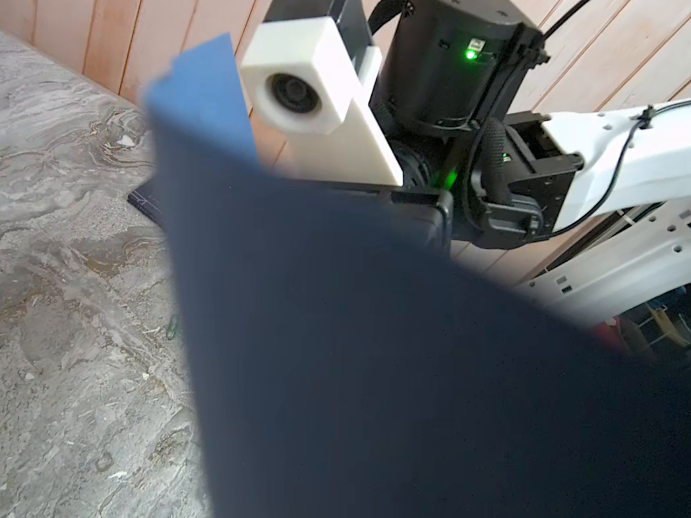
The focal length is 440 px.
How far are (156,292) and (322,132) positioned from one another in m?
0.321

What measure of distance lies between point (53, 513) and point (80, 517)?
0.017m

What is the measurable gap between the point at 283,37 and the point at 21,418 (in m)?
0.311

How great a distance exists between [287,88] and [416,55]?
91 millimetres

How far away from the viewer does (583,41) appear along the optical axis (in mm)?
592

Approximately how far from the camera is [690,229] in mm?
387

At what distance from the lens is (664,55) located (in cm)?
59.8

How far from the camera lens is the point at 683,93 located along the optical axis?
0.624m

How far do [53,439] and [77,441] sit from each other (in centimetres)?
1.6

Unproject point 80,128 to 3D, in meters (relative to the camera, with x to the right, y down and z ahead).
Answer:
(-0.312, -0.143, 0.506)

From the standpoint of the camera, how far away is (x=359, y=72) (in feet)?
0.567

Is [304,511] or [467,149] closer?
[304,511]

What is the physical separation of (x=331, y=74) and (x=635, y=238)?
0.367 meters

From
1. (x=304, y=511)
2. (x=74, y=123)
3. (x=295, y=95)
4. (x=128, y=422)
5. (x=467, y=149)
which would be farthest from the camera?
(x=74, y=123)

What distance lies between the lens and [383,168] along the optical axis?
199 millimetres

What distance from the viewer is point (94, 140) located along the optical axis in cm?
50.7

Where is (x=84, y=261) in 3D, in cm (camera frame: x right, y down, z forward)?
(-24.7, 0.3, 40.2)

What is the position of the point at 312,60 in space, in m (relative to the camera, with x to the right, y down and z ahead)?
(-0.011, -0.060, 0.146)

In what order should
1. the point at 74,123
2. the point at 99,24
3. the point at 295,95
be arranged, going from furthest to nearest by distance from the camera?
the point at 99,24
the point at 74,123
the point at 295,95

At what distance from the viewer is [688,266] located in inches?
15.30

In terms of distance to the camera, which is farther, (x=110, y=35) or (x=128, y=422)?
(x=110, y=35)

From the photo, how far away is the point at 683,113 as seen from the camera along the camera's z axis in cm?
31.8
